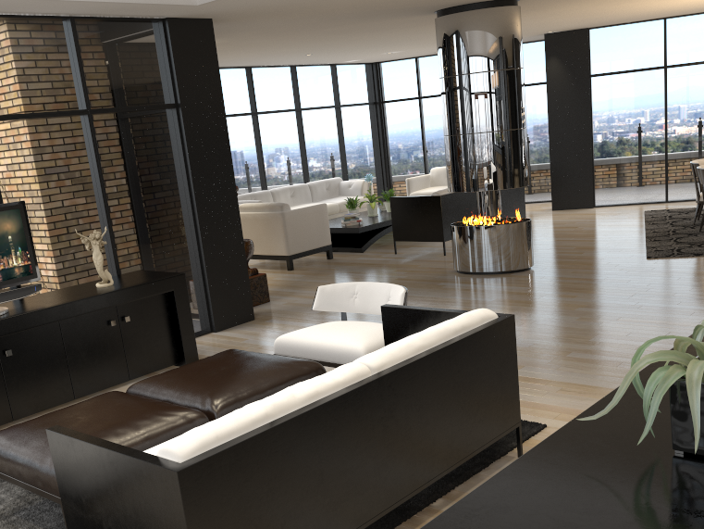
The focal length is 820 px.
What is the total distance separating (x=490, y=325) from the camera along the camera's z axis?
12.5 ft

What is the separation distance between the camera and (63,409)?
412 cm

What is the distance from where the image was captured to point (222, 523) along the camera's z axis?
8.58 feet

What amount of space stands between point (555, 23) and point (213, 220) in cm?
641

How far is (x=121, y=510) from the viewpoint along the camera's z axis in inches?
109

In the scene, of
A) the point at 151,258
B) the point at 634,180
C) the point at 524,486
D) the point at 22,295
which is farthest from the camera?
the point at 634,180

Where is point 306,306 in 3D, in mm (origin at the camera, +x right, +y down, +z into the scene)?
(-456, 422, 8227)

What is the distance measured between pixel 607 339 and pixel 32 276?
4.15 meters

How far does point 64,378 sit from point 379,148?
10.5 metres

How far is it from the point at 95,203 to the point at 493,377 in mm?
4089

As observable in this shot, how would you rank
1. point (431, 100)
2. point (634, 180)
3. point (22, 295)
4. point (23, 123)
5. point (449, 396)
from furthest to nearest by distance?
1. point (431, 100)
2. point (634, 180)
3. point (23, 123)
4. point (22, 295)
5. point (449, 396)

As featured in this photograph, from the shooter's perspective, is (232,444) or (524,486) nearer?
(524,486)

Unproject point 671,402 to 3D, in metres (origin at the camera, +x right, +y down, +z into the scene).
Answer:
(0.59, 0.25, 1.48)

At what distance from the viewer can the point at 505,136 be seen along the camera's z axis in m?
8.49

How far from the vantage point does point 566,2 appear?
914 cm

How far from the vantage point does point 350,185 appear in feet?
45.9

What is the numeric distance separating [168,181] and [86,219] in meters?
0.87

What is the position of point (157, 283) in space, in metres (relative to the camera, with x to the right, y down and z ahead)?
(-1.47, 0.15, 6.21)

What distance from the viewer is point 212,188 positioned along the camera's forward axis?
7447 millimetres

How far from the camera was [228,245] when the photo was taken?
759 centimetres

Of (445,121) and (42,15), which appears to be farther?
(445,121)

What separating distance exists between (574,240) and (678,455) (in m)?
9.19

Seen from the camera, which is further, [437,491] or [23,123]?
[23,123]
